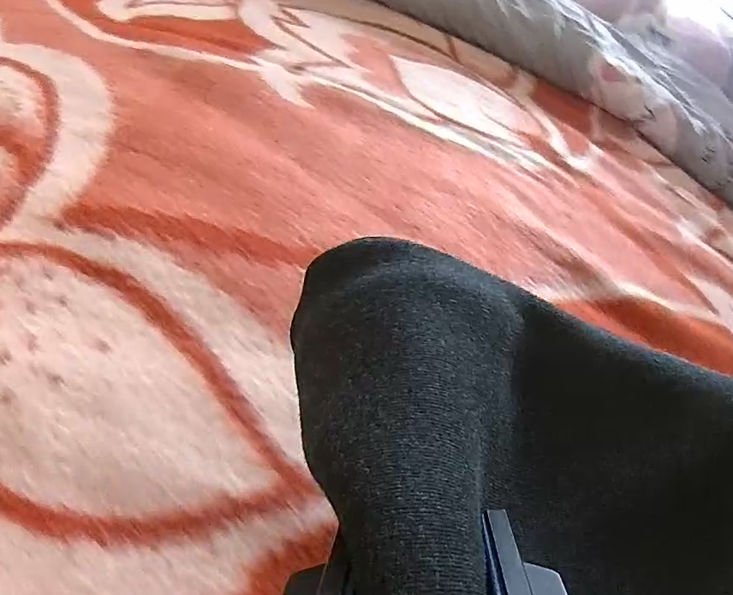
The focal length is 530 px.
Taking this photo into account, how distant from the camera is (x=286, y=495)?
22.0 centimetres

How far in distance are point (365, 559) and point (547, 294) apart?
0.34m

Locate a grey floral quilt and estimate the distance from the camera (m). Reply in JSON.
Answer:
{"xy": [521, 3], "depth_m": 0.777}

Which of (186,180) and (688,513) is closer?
(688,513)

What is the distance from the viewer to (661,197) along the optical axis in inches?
26.52

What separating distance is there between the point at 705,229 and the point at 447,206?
1.591ft

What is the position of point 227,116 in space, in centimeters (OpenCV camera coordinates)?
(-11.8, -15.5, 41.8)

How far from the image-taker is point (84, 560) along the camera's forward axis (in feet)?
0.56

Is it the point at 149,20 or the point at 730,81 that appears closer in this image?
the point at 149,20

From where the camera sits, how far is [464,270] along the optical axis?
5.69 inches

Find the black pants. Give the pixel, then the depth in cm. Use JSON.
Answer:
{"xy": [521, 431], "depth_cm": 12.4}

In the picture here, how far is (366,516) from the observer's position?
92mm

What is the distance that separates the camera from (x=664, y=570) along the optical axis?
11.2cm

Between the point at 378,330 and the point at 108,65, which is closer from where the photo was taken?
the point at 378,330

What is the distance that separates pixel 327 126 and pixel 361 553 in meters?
0.42

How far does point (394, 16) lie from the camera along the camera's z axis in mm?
760

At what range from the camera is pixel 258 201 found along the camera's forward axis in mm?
352

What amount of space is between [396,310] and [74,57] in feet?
1.60

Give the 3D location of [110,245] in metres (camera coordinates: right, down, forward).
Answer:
(-0.149, -0.035, 0.285)
